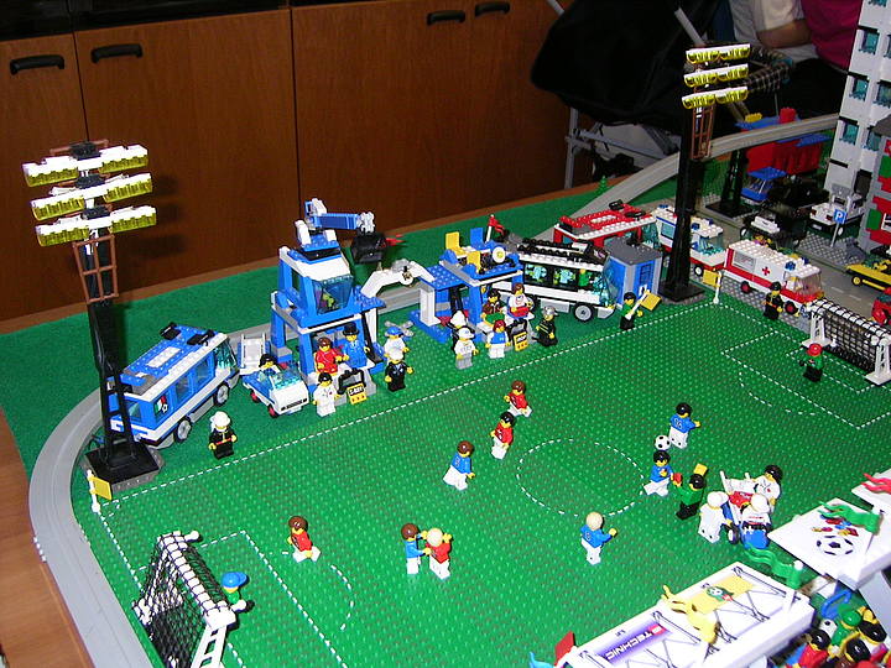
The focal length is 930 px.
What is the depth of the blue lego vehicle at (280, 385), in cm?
87.3
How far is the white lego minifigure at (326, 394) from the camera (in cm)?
86.2
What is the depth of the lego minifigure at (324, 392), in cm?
86.2
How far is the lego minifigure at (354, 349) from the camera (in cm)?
91.0
